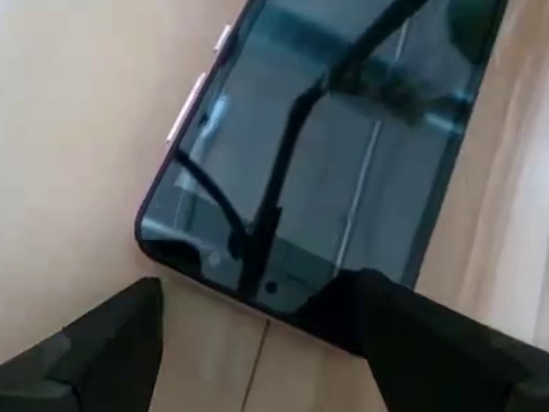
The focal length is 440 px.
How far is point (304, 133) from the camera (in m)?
0.12
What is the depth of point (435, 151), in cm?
12.2
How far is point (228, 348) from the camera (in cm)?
10.6
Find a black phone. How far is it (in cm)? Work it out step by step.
Position in the image: (294, 198)
Opposite edges: (206, 72), (451, 167)
Size in pixels = sqrt((451 - 206)**2 + (167 - 72)**2) = 263 px
True size ~ 7.2 cm
Distance from the camera = focal length * true size / size in pixels = 440 * 7.2 / 263 = 12.0 cm
